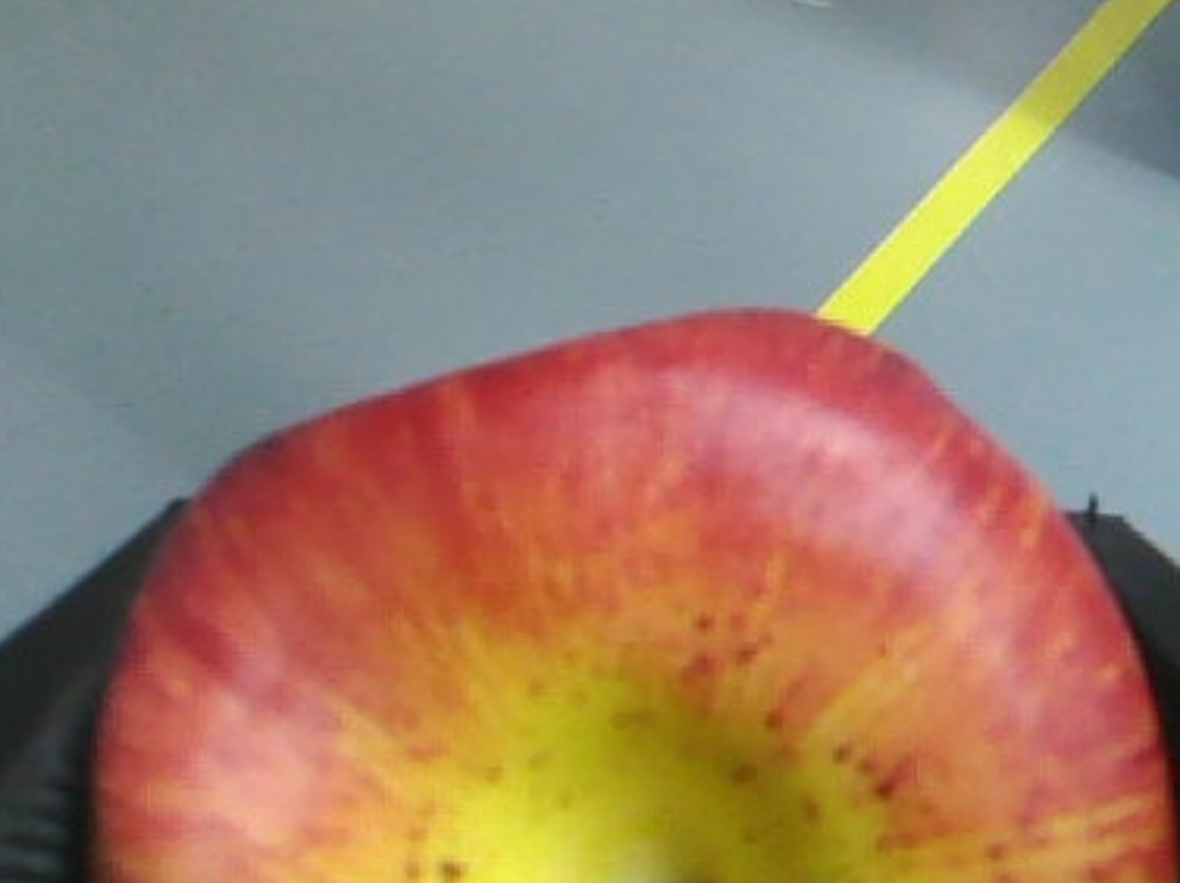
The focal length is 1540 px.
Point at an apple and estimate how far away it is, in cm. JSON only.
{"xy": [646, 674], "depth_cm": 8.9}
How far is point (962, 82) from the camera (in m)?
1.630
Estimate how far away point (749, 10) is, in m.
1.751
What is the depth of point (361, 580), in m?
0.089
